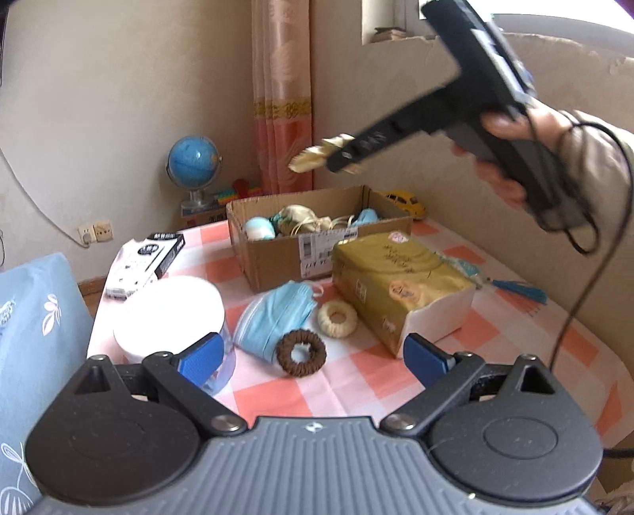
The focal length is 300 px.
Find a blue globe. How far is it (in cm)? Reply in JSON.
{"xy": [194, 159], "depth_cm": 96.6}
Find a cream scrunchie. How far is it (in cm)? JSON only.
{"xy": [333, 329], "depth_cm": 28.2}
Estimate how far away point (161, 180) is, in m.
1.12
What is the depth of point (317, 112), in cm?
85.5
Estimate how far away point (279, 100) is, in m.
0.79
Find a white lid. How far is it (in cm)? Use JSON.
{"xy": [170, 313], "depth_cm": 21.6}
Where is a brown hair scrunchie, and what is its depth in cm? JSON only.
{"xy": [304, 369], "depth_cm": 23.9}
